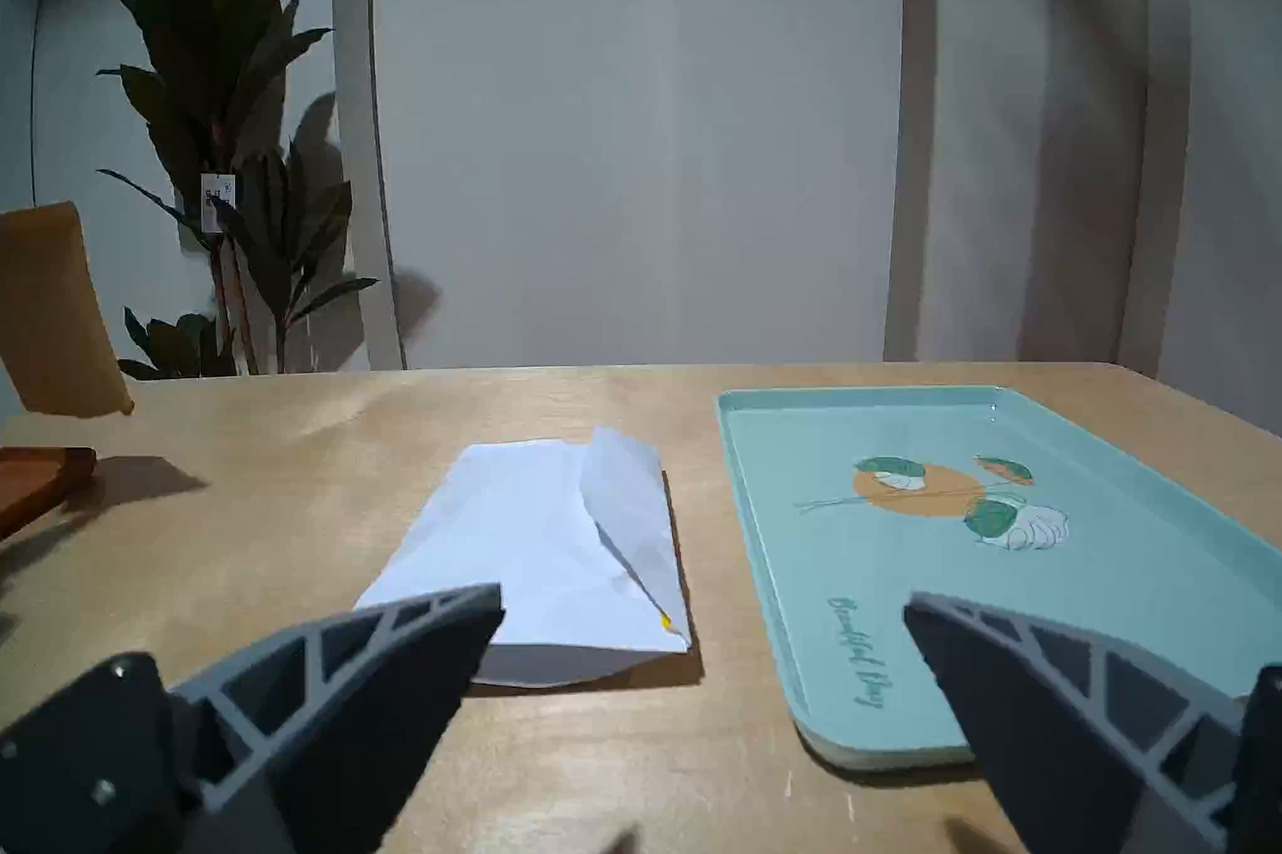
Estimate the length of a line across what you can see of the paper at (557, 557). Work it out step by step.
Real size ≈ 12.1 cm
Endpoints: (367, 590), (671, 538)
Size in pixels = √((671 − 367)² + (590 − 538)²) = 308 px
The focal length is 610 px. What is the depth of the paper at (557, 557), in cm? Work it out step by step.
Distance from the camera = focal length × real size / size in pixels = 610 × 12.1 / 308 = 24.0 cm
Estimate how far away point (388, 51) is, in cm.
141.4
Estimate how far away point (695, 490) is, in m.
0.346
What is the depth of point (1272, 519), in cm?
29.3
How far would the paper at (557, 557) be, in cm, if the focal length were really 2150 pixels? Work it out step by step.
Distance from the camera = focal length × real size / size in pixels = 2150 × 12.1 / 308 = 84.5 cm
